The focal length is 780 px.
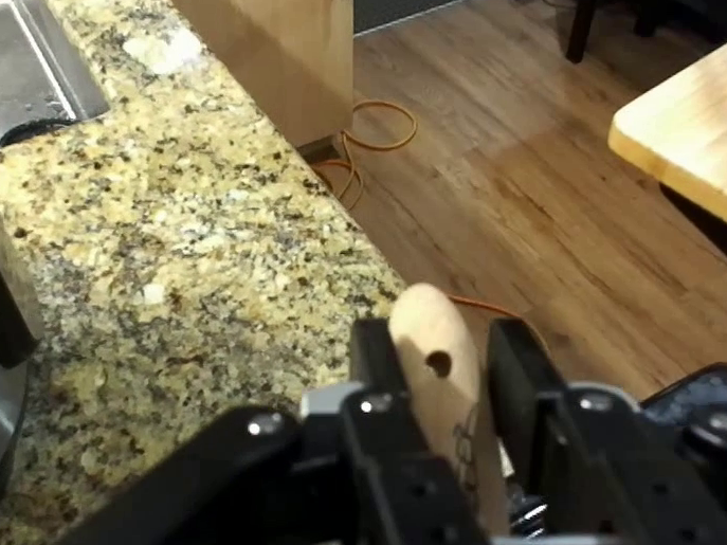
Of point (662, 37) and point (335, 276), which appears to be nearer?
point (335, 276)

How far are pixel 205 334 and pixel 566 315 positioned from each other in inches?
48.50

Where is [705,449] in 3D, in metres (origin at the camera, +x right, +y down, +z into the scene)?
(0.053, 0.028, 0.125)

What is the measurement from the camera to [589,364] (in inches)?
58.15

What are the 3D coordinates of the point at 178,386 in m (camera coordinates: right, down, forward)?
(-0.097, 0.060, 0.398)

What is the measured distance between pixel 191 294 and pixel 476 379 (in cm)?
30.0

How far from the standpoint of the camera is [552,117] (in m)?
1.972

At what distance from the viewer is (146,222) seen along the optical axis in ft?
1.579

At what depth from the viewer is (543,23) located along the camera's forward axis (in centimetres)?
225.7

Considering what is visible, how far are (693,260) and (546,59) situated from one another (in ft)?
2.459

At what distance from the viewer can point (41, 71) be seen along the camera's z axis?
86.6 cm

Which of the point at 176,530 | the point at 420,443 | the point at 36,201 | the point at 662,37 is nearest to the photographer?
the point at 176,530

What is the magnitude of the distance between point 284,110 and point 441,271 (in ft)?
1.566

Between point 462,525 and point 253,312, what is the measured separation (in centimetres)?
34.8

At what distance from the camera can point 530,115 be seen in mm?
1977

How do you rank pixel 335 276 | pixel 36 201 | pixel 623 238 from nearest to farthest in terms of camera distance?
pixel 335 276
pixel 36 201
pixel 623 238

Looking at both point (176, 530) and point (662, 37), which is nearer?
point (176, 530)

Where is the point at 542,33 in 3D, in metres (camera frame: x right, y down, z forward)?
(0.492, -0.663, 2.224)

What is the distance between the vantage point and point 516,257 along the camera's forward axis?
5.428 feet

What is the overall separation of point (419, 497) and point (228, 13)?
1437 millimetres

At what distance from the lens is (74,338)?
0.418 m

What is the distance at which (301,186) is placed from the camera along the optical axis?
1.659ft

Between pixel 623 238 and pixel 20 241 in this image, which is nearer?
pixel 20 241
